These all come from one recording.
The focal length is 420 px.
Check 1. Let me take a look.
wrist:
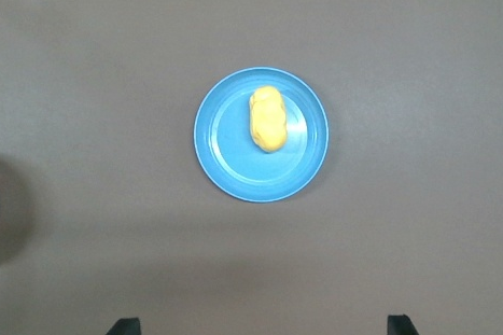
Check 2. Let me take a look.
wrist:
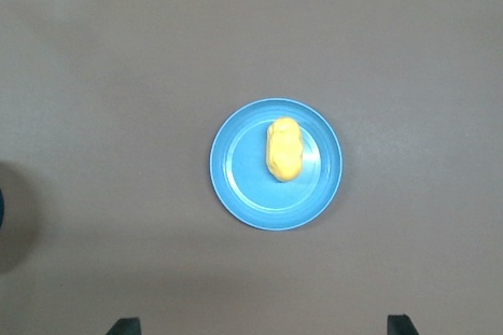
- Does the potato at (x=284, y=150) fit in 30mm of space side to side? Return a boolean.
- False
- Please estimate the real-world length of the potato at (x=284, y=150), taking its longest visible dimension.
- About 93mm.
